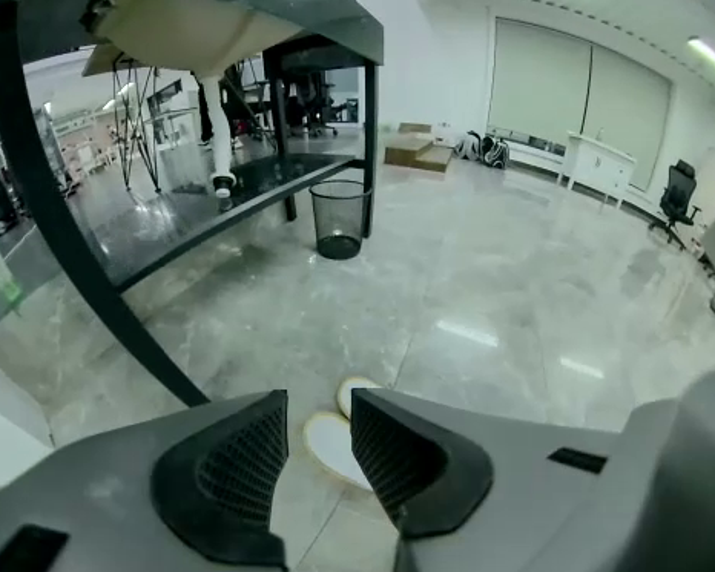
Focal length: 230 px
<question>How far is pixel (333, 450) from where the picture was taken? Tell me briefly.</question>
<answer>15.2 inches or so.</answer>
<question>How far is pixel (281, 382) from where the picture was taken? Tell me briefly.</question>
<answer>19.2 inches or so.</answer>
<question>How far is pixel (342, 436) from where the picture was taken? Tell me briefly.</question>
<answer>16.1 inches or so.</answer>
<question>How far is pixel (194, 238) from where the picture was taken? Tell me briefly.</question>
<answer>12.7 inches or so.</answer>
